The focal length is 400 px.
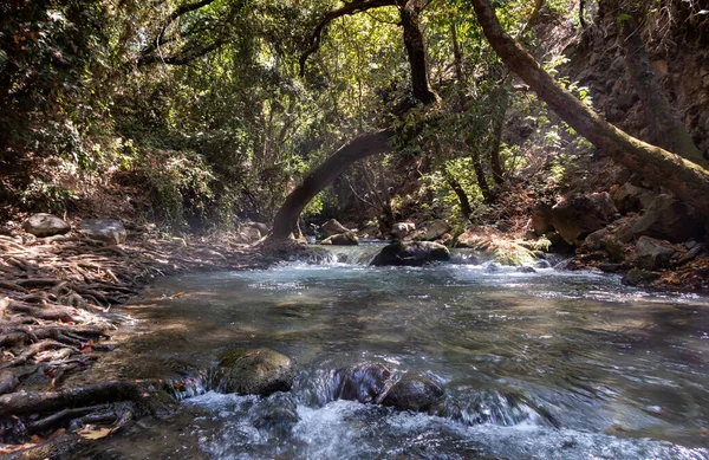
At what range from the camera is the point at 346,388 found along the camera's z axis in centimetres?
376

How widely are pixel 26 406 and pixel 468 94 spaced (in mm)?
10077

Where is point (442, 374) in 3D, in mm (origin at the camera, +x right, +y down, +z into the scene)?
(874, 1432, 3930)

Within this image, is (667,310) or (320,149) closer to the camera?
(667,310)

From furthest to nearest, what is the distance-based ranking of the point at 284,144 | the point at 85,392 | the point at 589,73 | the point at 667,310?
1. the point at 284,144
2. the point at 589,73
3. the point at 667,310
4. the point at 85,392

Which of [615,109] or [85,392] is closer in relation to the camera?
[85,392]

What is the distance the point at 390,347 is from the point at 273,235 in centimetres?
1134

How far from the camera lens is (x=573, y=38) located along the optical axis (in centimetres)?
1744

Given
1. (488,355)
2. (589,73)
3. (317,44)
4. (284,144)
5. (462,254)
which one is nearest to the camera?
(488,355)

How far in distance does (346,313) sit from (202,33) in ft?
37.8

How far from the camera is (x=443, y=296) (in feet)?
25.5

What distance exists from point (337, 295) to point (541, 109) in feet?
23.5

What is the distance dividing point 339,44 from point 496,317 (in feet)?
47.6

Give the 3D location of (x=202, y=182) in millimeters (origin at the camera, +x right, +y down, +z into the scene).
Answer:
(-4795, -1493, 12492)

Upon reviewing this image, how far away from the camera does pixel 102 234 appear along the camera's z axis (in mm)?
8930

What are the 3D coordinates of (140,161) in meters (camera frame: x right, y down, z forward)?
(-6.04, -1.93, 11.13)

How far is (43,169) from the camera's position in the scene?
862 centimetres

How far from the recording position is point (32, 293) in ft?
16.9

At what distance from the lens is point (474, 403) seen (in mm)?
3391

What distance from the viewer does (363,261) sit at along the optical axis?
14.2 meters

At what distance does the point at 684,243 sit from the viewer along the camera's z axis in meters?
8.27

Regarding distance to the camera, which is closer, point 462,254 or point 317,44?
point 317,44

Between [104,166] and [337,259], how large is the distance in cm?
787
